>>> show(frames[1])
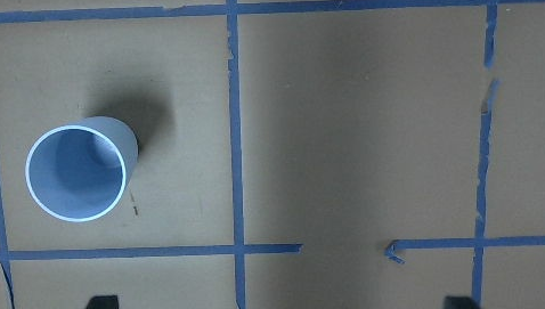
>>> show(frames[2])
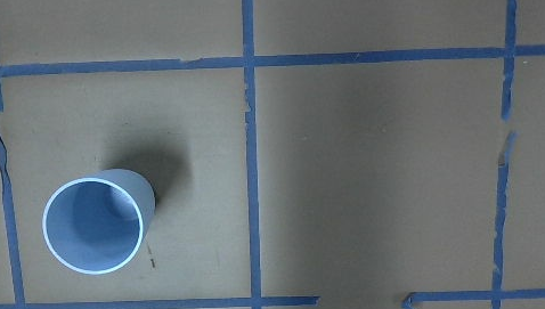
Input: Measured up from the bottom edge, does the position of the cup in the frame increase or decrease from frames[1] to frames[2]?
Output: decrease
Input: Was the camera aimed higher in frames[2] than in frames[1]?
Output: yes
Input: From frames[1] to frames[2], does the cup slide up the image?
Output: no
